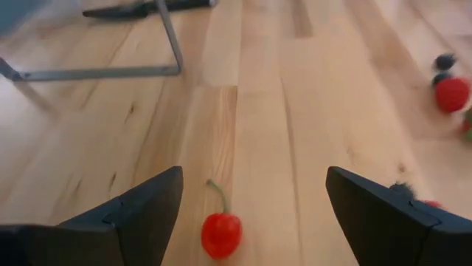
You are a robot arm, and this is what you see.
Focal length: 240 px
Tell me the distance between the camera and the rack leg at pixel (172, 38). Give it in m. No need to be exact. 0.26 meters
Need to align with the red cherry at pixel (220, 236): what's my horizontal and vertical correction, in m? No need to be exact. left 0.02 meters / down 0.05 meters
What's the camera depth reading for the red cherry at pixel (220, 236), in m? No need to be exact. 0.14 meters
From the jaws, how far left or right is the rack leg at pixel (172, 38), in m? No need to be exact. left 0.08 meters
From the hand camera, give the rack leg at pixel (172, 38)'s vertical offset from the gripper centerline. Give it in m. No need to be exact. up 0.07 meters
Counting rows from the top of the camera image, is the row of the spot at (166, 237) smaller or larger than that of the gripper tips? larger
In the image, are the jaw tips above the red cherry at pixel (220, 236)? yes
